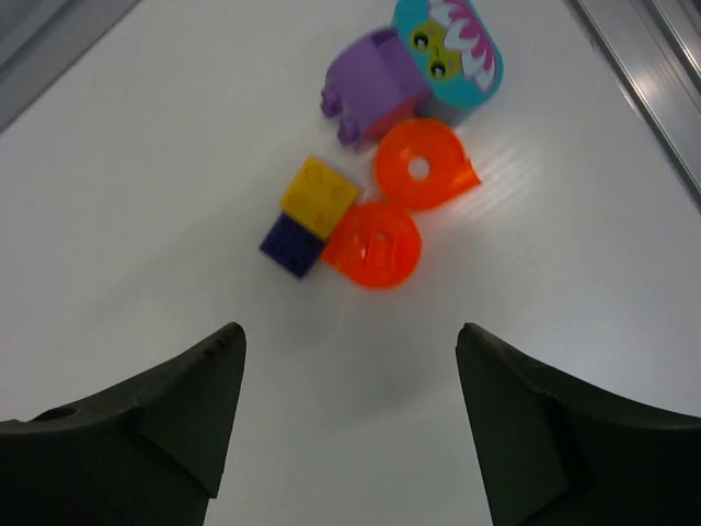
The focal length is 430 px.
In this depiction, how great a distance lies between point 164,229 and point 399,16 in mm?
179

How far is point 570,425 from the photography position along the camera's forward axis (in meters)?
0.07

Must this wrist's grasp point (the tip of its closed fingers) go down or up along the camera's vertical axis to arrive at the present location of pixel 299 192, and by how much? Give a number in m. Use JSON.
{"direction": "up", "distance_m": 0.061}

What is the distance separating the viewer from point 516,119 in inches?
9.06

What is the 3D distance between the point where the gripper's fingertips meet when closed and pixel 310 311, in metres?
0.12

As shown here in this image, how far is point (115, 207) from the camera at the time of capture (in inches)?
10.49

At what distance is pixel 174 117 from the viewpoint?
0.25m

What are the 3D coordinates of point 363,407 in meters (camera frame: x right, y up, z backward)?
(0.004, -0.087, -0.265)

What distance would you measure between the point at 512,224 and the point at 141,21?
0.797ft

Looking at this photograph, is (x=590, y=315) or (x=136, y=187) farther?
(x=136, y=187)

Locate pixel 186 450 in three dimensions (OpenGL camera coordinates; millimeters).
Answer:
(-38, -42, -96)

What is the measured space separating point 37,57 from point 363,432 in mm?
312

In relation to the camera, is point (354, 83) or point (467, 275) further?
point (467, 275)

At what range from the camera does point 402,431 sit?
0.26 metres

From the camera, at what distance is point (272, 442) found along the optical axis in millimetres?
277

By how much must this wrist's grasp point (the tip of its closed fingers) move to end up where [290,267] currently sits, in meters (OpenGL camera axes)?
(-0.035, 0.022, -0.098)

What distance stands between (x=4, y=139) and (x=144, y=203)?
0.10 metres

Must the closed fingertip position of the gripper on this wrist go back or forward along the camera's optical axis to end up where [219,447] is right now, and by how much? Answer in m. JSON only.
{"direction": "back", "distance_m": 0.029}

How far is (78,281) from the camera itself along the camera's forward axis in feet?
0.91

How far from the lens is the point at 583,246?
0.23 meters

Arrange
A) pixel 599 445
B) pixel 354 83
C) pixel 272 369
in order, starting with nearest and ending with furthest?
1. pixel 599 445
2. pixel 354 83
3. pixel 272 369

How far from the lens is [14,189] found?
273 mm

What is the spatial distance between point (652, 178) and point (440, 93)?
0.414ft

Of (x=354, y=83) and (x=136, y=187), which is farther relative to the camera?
(x=136, y=187)

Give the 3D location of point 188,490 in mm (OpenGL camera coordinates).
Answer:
(-38, -51, -97)

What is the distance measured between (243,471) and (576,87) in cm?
30.4

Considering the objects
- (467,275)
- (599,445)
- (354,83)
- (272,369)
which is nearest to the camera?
(599,445)
